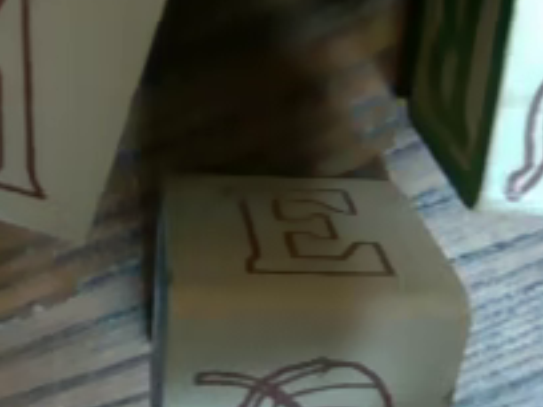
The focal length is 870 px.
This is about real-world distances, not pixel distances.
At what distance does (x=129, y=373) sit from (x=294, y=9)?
56mm

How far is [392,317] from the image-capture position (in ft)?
0.282

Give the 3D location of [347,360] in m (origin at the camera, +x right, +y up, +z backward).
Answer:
(0.007, -0.015, -0.087)

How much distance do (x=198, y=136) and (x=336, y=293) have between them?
32 millimetres

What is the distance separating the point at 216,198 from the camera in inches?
4.01

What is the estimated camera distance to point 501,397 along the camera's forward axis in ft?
0.426

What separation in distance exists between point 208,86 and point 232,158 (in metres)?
0.010

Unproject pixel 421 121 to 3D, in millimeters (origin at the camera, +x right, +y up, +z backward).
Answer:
(17, 10, -101)

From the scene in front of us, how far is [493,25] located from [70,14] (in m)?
0.037

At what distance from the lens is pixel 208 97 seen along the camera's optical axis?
10.6 cm

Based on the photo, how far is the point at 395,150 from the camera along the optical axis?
0.111m

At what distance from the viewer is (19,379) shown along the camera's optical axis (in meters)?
0.122

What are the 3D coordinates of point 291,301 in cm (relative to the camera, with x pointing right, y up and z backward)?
(0.2, -0.9, -8.4)

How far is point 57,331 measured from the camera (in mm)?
119

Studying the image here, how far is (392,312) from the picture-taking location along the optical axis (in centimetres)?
8.6

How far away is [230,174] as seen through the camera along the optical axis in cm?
11.1

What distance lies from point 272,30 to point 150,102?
0.017 metres
